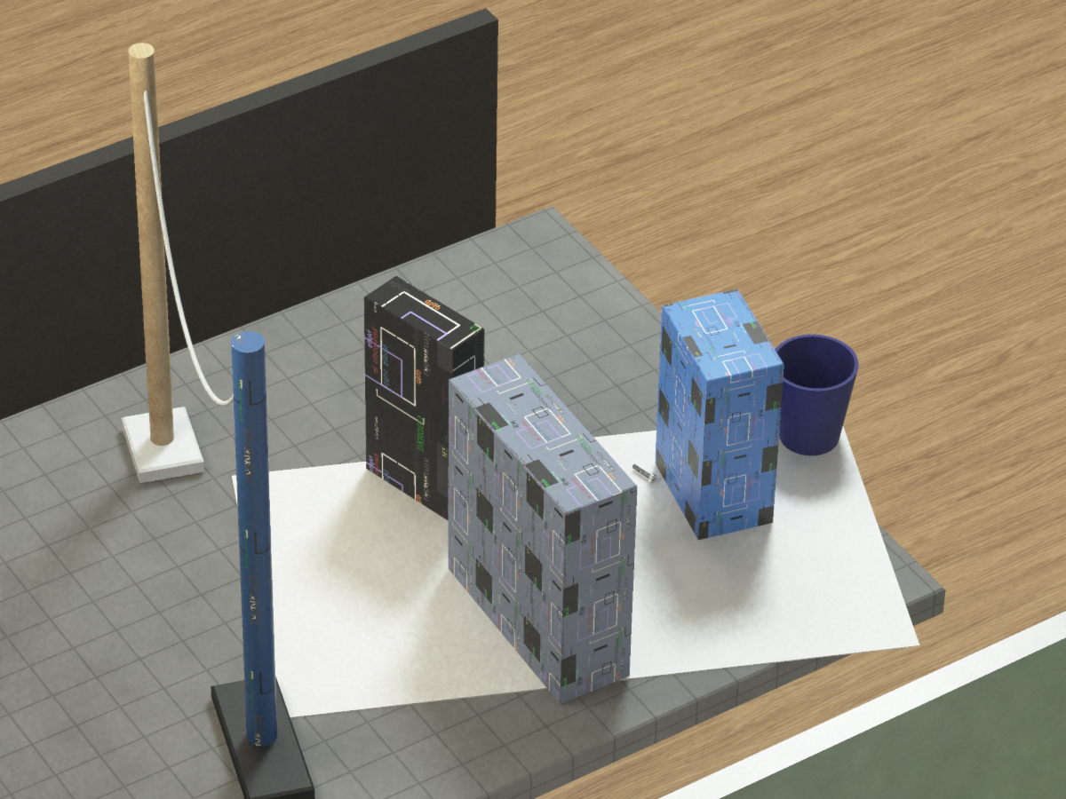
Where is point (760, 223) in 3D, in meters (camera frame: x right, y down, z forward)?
(0.266, -0.206, 5.098)

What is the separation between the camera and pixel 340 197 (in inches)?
149.48

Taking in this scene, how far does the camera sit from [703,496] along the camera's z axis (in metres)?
3.439

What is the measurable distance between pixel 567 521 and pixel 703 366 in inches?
9.02

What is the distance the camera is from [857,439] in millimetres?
4813

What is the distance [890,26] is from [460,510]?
215.0cm

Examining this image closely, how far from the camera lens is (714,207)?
5.119 m

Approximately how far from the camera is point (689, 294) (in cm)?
499.8

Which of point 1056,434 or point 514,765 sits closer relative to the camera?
point 514,765

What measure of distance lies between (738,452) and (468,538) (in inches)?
8.83

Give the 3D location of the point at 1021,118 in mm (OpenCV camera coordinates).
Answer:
(587, -338, 5258)

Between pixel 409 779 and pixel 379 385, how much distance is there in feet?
1.150

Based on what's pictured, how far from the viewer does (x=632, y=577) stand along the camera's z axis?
328.3 centimetres

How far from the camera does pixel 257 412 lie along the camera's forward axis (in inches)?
120.26

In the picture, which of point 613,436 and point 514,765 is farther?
point 613,436

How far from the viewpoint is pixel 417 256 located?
12.775ft

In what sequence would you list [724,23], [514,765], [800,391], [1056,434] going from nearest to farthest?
[514,765] → [800,391] → [1056,434] → [724,23]

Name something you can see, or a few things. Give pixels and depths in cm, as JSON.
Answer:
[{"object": "cup", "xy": [815, 391], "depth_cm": 348.9}]
